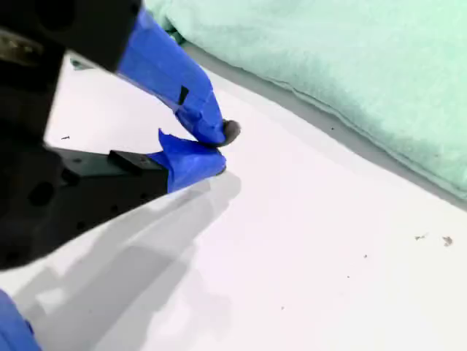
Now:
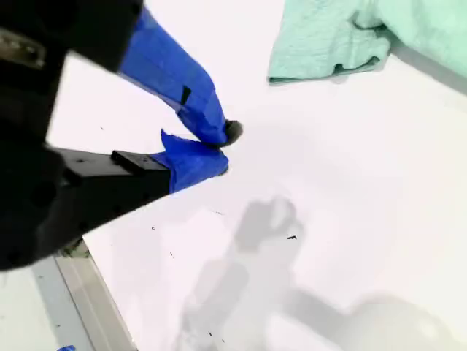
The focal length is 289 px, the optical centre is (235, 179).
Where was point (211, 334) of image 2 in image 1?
out of view
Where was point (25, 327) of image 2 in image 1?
out of view
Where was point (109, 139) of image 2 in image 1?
out of view
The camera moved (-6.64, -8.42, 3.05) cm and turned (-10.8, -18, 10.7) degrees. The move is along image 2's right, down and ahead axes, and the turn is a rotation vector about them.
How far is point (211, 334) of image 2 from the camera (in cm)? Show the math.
In image 1: out of view, so can't triangulate
Estimated depth ≈ 17.6 cm
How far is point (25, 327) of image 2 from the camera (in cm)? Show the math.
In image 1: out of view, so can't triangulate
Estimated depth ≈ 25.6 cm
